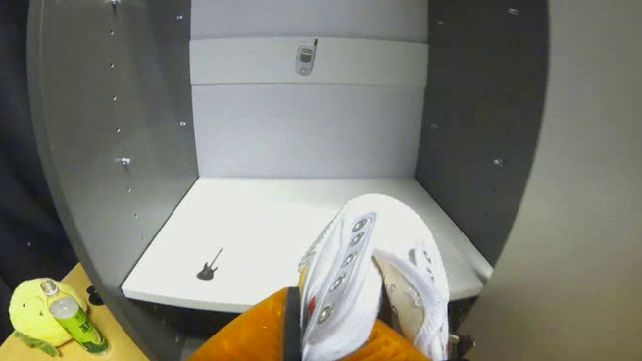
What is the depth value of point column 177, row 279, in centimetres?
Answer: 25.1 centimetres.
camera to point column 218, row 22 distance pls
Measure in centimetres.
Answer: 38.3 centimetres.
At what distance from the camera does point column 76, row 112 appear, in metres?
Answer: 0.173 metres.
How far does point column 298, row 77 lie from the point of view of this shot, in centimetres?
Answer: 43.1 centimetres.
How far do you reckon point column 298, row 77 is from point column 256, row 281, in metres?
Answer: 0.316 metres.
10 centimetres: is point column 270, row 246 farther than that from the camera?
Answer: Yes.
